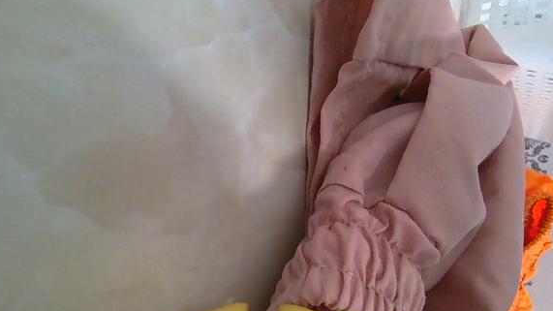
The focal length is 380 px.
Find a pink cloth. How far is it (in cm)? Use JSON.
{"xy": [412, 247], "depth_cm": 10.8}
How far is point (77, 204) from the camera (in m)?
0.064
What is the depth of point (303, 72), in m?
0.123
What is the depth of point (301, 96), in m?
0.123
